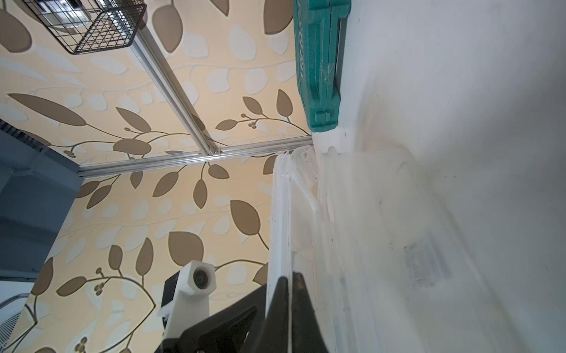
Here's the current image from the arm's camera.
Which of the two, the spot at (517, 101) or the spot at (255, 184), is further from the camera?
the spot at (255, 184)
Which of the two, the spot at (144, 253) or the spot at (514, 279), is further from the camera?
the spot at (144, 253)
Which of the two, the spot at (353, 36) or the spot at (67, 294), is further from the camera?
the spot at (67, 294)
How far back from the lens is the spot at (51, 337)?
roughly 55.4 cm
